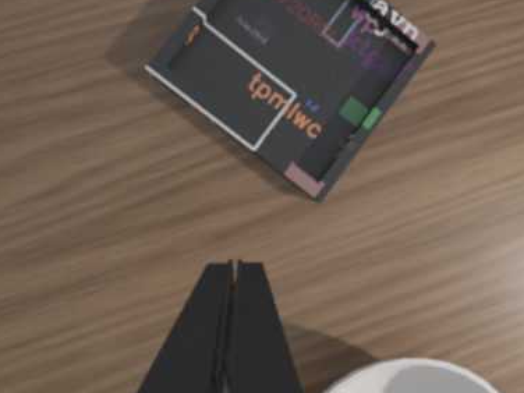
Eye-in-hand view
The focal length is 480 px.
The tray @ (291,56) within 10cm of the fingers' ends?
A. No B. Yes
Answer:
A.
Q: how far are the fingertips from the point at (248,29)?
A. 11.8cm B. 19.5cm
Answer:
B.
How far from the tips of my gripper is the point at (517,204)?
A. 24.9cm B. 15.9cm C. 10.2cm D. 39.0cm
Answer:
A.
